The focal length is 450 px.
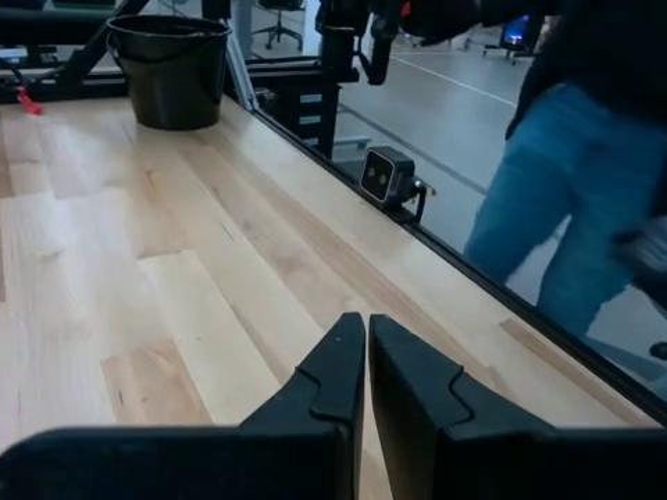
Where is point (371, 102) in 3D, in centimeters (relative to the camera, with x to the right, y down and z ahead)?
(29.8, -115.7, 353.5)

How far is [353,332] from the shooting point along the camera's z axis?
0.303ft

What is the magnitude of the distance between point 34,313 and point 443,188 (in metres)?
2.35

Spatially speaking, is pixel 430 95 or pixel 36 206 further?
pixel 430 95

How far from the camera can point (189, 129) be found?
582 mm

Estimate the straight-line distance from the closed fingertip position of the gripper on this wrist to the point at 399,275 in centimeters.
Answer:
25.2

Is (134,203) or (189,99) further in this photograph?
(189,99)

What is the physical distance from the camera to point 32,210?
1.242ft

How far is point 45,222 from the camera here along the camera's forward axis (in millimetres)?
365

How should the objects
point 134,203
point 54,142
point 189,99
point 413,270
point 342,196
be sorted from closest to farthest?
point 413,270 < point 134,203 < point 342,196 < point 54,142 < point 189,99

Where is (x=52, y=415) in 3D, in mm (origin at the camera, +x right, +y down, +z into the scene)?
(-146, 86, 228)

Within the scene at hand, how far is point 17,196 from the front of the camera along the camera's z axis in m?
0.39

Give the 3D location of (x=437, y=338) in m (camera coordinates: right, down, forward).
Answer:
(0.070, 0.060, 0.306)

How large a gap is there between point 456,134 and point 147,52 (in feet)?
9.42

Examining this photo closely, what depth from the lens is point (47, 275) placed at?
1.031 ft

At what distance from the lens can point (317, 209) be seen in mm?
430

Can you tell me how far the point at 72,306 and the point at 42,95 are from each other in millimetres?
486

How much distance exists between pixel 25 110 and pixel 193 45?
237 mm

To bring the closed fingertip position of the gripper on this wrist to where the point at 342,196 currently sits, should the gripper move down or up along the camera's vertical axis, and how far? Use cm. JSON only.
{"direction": "up", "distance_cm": 7.4}

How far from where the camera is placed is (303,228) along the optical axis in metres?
0.40

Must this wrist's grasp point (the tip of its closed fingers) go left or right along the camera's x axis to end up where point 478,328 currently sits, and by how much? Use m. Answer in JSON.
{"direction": "right", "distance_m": 0.094}

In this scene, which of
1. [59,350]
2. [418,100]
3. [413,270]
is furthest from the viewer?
[418,100]

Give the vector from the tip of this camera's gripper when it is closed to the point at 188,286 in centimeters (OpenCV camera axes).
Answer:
(-11.2, 0.6, 21.1)

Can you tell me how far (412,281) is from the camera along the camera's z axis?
1.163 ft

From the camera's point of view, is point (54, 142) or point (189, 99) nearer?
point (54, 142)

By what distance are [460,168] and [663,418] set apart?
2539mm

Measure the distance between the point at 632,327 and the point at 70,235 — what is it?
1.70 m
